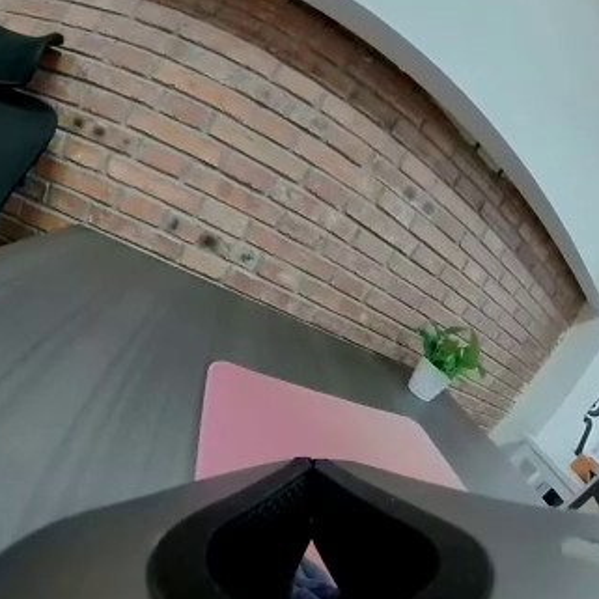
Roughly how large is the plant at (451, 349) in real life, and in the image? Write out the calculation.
Physical span ≈ 13.6 cm
Opposite edges: (447, 327), (456, 377)
Span in pixels = √((456 - 447)² + (377 - 327)²) = 51 px
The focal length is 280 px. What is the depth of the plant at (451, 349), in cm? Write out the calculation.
Distance from the camera = focal length × physical span / span in pixels = 280 × 13.6 / 51 = 74.7 cm
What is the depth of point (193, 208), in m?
0.59
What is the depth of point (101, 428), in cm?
20.5
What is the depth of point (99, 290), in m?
0.37
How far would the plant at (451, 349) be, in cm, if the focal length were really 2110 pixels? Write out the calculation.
Distance from the camera = focal length × physical span / span in pixels = 2110 × 13.6 / 51 = 562.7 cm
